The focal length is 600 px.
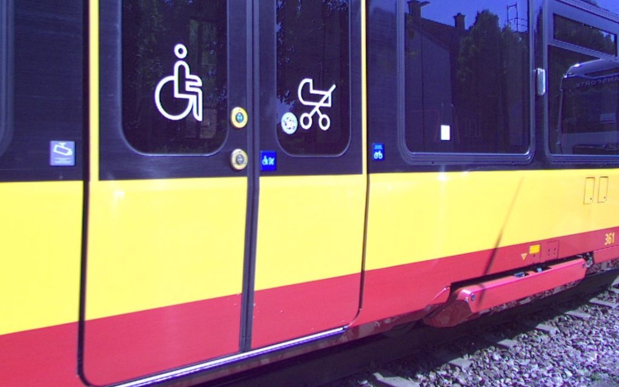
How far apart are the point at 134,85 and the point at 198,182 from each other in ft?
1.55

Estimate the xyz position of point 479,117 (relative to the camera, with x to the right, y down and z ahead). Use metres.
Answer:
(1.07, -0.47, 3.81)

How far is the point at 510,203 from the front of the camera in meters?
4.19

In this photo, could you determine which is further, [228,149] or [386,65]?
[386,65]

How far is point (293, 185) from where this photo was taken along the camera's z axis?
283cm

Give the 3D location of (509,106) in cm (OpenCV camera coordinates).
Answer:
(150, -64, 452)

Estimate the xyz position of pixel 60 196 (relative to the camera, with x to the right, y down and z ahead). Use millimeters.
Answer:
(-885, 9, 2093)

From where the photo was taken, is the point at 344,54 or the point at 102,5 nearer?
the point at 102,5

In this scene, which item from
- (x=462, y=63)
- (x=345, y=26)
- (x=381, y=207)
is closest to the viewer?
(x=381, y=207)

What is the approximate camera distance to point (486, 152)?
12.8ft

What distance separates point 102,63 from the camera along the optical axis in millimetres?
2082

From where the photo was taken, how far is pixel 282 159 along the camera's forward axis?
8.97 ft

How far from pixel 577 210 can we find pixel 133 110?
3865 mm

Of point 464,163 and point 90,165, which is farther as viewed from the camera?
point 464,163

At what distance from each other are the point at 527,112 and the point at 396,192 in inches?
106

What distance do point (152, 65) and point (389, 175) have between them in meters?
1.50

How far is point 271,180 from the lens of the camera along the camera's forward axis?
2748 mm

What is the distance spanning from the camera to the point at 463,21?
366 centimetres

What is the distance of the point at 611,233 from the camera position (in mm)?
5571

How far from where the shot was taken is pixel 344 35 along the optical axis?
6365 mm

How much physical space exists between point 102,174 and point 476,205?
2.52 m

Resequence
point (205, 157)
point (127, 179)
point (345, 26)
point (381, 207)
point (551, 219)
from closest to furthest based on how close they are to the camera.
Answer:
point (127, 179) < point (205, 157) < point (381, 207) < point (551, 219) < point (345, 26)

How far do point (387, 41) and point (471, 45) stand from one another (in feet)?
9.64
